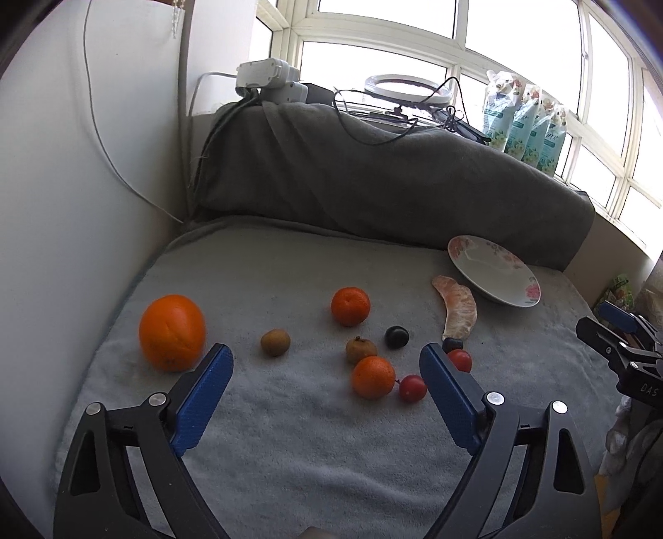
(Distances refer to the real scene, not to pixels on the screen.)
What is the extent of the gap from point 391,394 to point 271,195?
1.047 feet

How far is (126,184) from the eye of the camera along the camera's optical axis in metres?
0.231

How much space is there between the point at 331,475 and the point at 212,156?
402mm

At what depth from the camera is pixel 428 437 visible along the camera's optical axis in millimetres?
168

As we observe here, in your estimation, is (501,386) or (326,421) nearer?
(326,421)

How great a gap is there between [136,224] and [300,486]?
35.1 centimetres

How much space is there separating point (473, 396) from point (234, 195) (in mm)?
389

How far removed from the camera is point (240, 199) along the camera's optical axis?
369mm

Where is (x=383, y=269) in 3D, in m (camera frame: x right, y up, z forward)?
(0.078, 0.008, 0.348)

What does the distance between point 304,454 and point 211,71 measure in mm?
562

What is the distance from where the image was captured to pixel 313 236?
15.49 inches

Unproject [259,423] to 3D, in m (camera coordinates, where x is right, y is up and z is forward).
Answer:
(-0.053, -0.116, 0.171)

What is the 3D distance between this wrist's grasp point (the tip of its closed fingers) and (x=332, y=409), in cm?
9.4

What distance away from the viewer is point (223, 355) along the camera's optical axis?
0.321 feet

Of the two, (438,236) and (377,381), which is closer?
(377,381)

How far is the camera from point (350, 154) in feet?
1.018

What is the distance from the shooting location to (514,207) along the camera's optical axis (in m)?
0.351

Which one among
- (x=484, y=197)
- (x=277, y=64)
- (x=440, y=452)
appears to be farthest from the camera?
(x=484, y=197)

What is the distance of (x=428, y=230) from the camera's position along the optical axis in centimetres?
39.0

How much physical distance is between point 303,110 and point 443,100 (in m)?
0.424

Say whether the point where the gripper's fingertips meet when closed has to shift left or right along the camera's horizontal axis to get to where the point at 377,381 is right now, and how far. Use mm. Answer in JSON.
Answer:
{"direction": "right", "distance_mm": 39}

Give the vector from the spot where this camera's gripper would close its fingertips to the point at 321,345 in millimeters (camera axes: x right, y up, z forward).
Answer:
(-5, -33, 112)

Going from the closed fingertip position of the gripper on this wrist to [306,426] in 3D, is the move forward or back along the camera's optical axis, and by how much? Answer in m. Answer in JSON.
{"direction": "forward", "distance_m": 0.044}

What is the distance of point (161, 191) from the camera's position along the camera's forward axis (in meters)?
0.312

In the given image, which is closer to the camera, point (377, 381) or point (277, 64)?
point (377, 381)

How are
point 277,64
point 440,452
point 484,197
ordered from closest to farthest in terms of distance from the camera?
1. point 440,452
2. point 277,64
3. point 484,197

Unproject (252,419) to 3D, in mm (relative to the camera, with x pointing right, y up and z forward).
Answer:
(-59, -114, 172)
